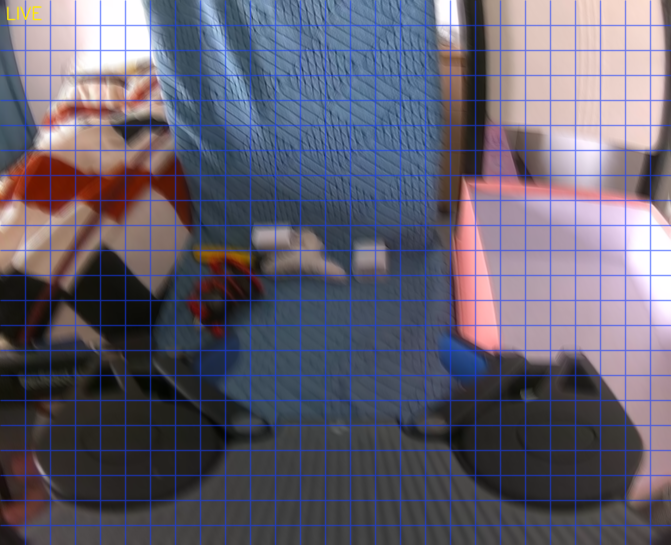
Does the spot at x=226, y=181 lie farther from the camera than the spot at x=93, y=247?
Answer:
yes
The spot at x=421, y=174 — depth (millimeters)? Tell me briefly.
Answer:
Estimated at 348 mm.
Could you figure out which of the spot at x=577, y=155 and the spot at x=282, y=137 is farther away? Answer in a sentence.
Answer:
The spot at x=577, y=155 is more distant.
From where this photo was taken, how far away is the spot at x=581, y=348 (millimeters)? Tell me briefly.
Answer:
About 265 mm.
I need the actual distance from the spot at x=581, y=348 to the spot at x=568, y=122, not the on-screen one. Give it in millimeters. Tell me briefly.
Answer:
Estimated: 266 mm.
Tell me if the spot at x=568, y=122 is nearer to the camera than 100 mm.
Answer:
no
